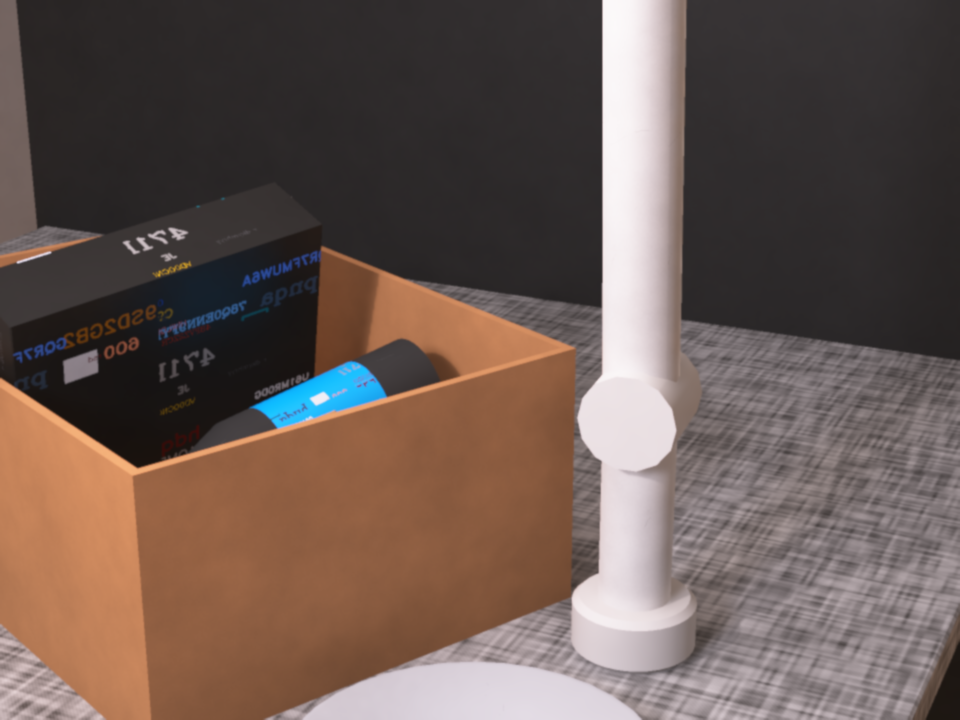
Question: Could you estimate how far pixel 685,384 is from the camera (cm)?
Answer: I'd estimate 99.5 cm.

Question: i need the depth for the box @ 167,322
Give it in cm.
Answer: Maybe 107.2 cm.

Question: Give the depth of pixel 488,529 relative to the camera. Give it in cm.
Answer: The depth is 105.3 cm.

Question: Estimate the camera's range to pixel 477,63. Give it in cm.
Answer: 163.1 cm from the camera.

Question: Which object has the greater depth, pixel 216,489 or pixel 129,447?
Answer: Pixel 129,447 is the farther one.

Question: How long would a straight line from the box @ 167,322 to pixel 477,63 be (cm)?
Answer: Roughly 64.3 cm.

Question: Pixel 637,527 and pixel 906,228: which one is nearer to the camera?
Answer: Pixel 637,527 sits closer.

